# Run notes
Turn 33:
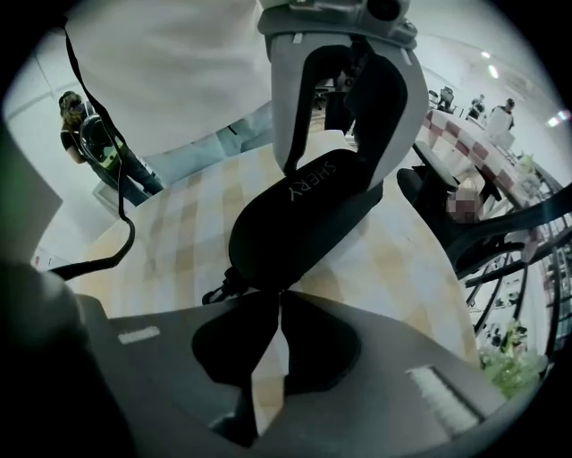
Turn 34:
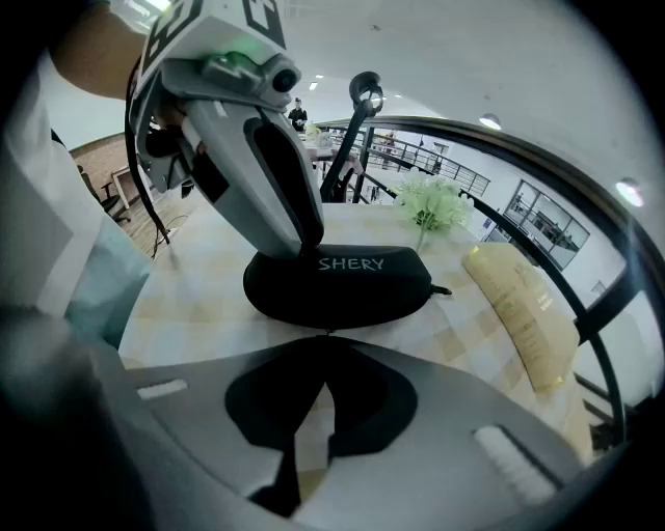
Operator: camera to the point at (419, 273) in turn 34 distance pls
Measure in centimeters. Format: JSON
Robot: {"value_cm": 10.8}
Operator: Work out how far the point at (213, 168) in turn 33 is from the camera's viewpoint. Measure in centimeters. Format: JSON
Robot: {"value_cm": 21.3}
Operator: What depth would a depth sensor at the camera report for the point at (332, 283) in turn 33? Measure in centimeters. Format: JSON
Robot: {"value_cm": 10.7}
